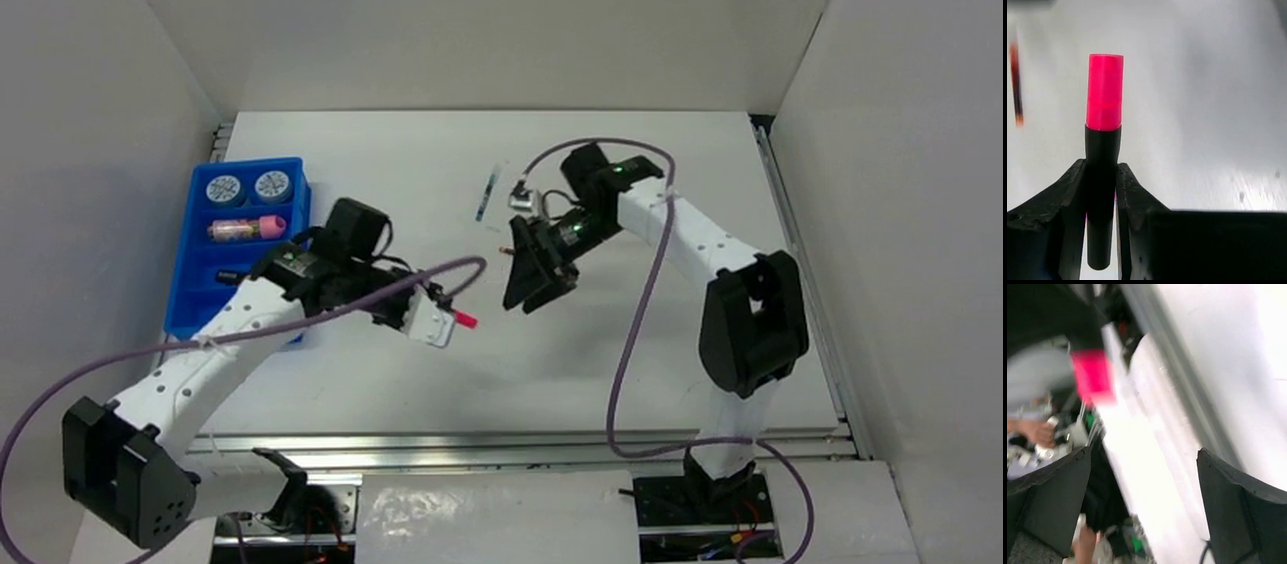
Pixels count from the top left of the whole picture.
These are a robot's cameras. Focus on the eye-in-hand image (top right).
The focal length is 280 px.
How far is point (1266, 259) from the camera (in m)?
0.03
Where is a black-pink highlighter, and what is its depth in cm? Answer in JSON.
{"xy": [1104, 91], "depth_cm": 11.8}
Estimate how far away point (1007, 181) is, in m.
0.44
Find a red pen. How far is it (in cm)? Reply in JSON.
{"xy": [1015, 84], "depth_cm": 40.2}
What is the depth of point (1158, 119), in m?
0.31
